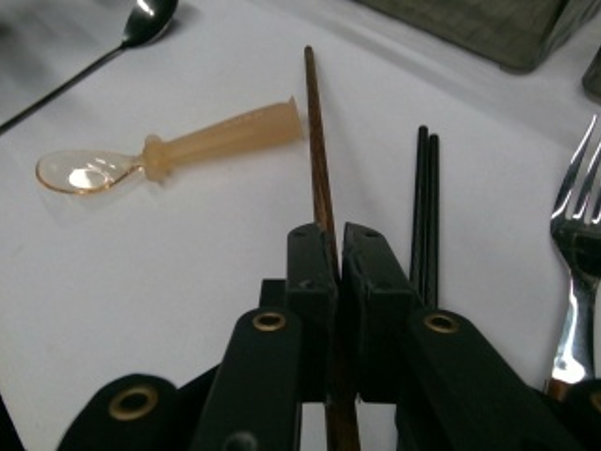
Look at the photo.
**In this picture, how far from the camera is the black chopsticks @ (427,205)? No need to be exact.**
about 17 centimeters

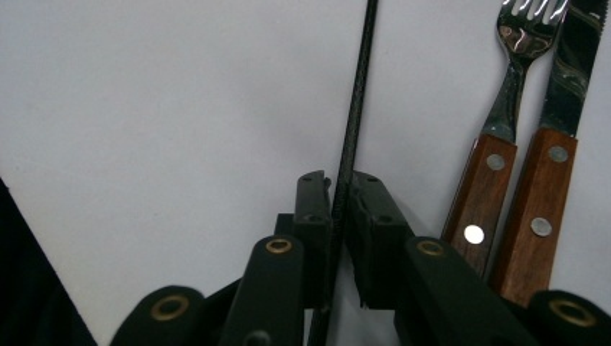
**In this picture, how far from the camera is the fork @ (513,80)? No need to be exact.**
about 12 centimeters

